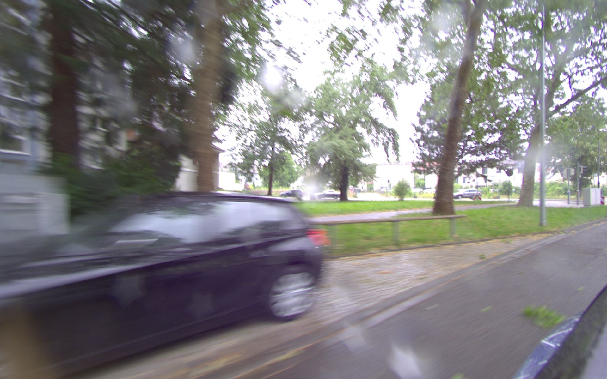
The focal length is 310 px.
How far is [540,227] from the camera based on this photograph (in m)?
10.2

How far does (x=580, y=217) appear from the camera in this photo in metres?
13.2

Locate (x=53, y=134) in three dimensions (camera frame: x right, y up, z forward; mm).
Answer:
(-8381, 1688, 10712)

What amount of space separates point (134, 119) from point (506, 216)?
15.1 metres

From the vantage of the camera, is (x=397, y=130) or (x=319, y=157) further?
(x=397, y=130)

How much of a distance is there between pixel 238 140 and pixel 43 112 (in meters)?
29.5

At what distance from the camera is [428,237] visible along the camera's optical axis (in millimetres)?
7995

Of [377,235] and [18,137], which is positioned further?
[18,137]

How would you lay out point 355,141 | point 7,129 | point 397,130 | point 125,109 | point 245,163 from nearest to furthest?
point 125,109 → point 7,129 → point 355,141 → point 245,163 → point 397,130

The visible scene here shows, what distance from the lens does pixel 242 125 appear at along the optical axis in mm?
40084

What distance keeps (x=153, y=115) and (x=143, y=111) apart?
3.05ft

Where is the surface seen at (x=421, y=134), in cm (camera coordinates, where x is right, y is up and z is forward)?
(991, 406, 2549)

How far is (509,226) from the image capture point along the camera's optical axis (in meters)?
10.1

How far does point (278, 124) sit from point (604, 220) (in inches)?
1221

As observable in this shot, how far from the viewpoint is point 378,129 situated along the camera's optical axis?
41503mm

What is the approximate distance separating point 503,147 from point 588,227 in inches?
611

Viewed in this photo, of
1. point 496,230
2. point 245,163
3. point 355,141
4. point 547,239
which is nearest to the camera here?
point 547,239

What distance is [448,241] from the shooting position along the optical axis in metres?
7.98

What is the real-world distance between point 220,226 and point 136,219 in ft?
6.36

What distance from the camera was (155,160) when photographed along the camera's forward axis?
11995mm

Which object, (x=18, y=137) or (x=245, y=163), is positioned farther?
(x=245, y=163)

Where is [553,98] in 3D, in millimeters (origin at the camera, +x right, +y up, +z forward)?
(15178, 5022, 18733)

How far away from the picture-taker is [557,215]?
44.5 ft
